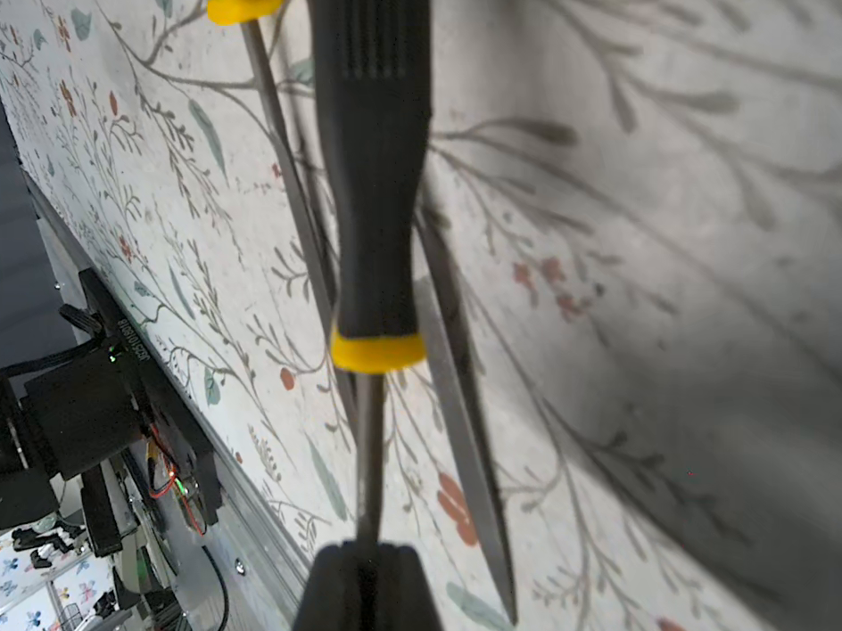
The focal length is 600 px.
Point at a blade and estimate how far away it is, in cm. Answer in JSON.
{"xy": [444, 333], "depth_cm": 11.0}
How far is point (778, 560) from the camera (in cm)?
7.7
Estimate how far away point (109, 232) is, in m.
0.34
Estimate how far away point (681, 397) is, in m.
0.08
